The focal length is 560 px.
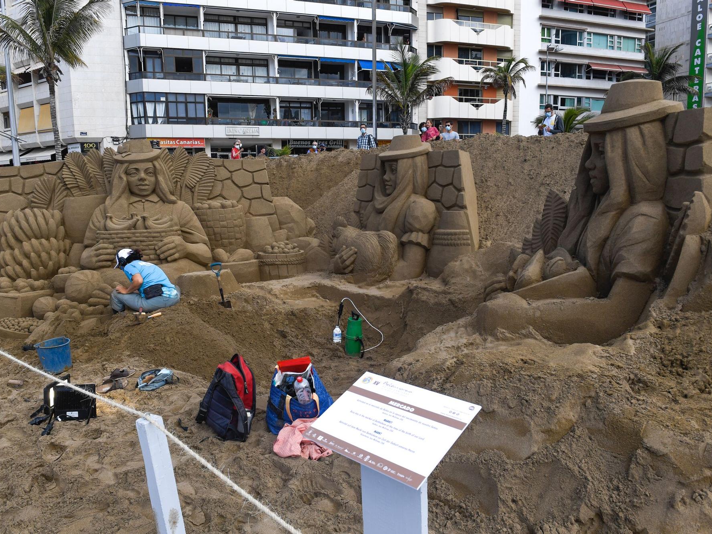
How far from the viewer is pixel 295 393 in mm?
3860

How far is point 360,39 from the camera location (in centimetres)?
2500

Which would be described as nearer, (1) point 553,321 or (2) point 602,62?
(1) point 553,321

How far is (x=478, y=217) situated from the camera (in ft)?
28.8

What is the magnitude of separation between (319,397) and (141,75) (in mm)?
20853

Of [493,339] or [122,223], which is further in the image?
[122,223]

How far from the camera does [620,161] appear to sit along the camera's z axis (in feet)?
13.6

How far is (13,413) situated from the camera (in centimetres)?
425

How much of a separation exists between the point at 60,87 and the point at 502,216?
66.6 feet

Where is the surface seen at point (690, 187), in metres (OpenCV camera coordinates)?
(2.30, -0.55, 3.81)

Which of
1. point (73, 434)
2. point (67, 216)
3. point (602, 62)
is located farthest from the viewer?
point (602, 62)

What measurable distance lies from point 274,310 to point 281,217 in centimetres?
240

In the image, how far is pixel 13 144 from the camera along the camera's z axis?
16.4 metres

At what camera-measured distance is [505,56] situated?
27.1m

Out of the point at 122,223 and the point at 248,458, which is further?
the point at 122,223

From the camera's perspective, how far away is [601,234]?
423cm

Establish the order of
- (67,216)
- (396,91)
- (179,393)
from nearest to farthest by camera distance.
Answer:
(179,393), (67,216), (396,91)

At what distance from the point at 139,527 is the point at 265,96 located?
71.1 ft

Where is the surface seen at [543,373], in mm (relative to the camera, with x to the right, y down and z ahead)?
(1037, 591, 3093)

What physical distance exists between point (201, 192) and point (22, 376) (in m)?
3.58

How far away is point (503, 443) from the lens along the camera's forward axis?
2.91 m

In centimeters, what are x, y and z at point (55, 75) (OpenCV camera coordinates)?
(-831, -530, 1575)

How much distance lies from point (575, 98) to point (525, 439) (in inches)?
1160
